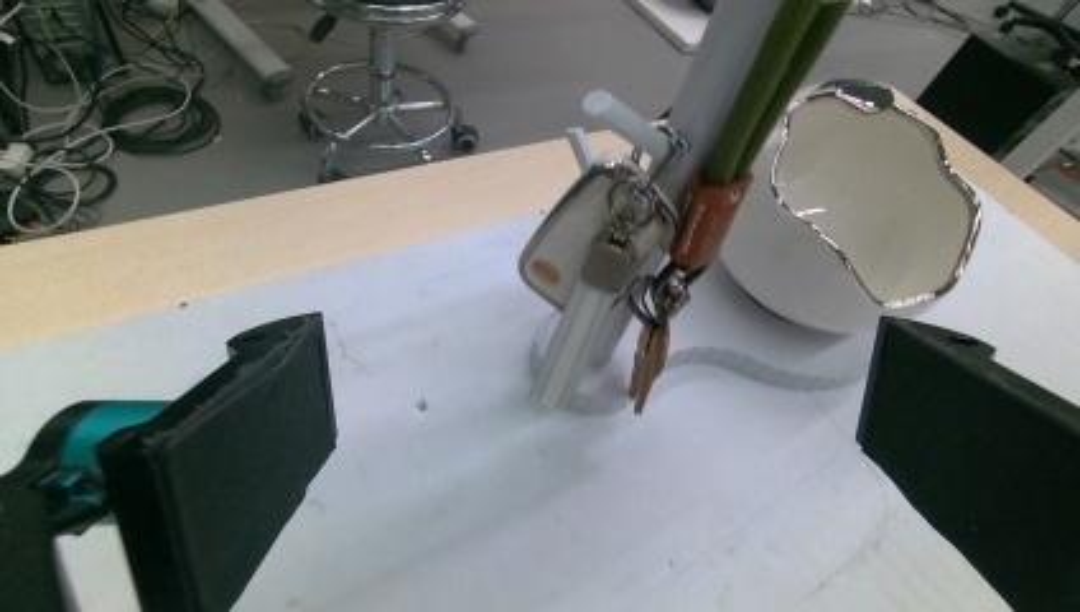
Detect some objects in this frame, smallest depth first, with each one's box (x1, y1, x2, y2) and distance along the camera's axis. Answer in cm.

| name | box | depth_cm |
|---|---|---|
| bunch of keys | [627, 173, 754, 413] | 17.2 |
| bunch of keys | [520, 156, 675, 311] | 18.7 |
| grey key holder stand | [530, 0, 782, 408] | 21.8 |
| white ceramic bowl | [721, 82, 981, 334] | 33.3 |
| black cable | [23, 163, 117, 209] | 108.8 |
| black cable | [33, 138, 110, 166] | 112.1 |
| chrome swivel stool | [301, 0, 479, 184] | 118.5 |
| black cable | [102, 87, 219, 156] | 122.7 |
| black cable | [10, 69, 219, 153] | 124.4 |
| black cable | [104, 0, 204, 92] | 134.9 |
| black box | [917, 33, 1080, 158] | 164.3 |

